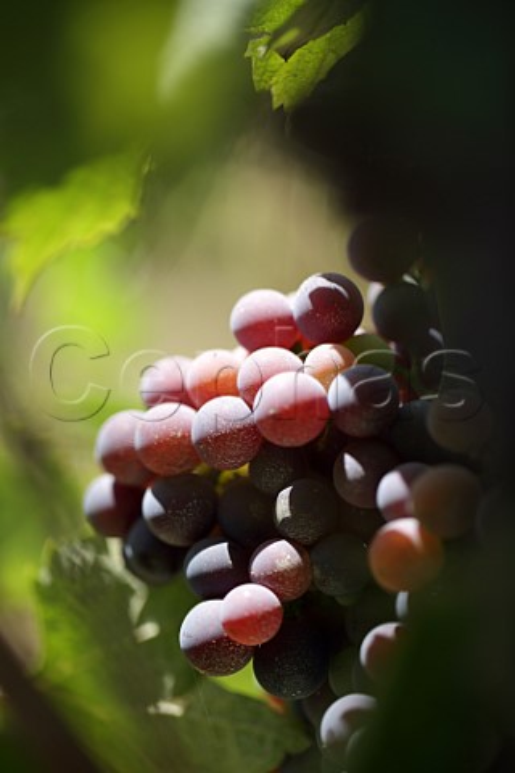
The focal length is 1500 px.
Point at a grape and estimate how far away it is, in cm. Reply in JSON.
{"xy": [292, 662], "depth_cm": 27.3}
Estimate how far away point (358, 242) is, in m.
0.30
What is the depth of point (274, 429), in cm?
26.8
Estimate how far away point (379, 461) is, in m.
0.26
